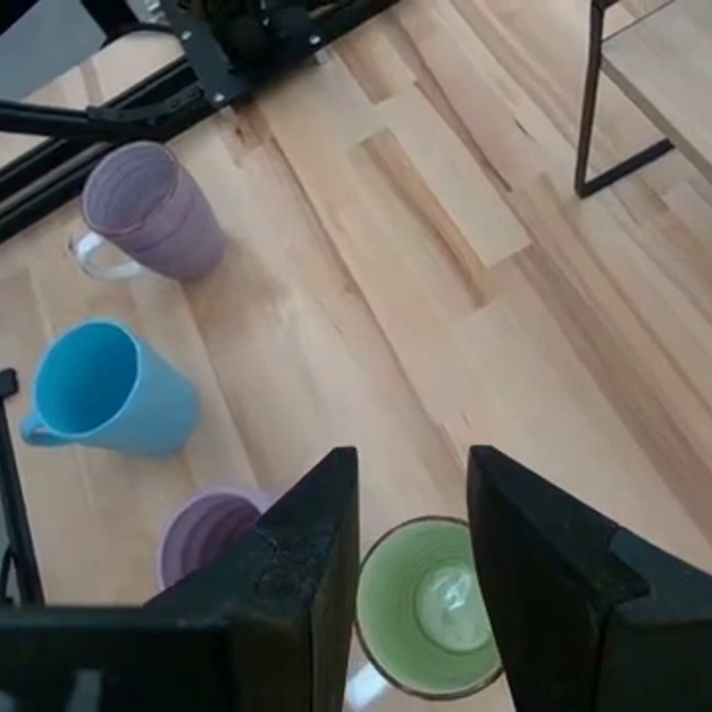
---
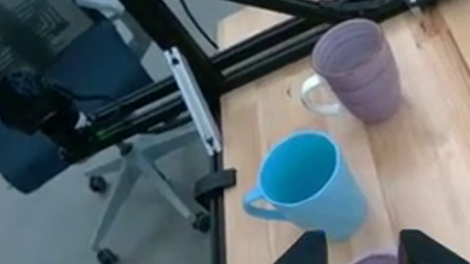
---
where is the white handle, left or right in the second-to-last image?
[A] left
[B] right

A

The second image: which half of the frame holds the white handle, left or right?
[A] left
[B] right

B

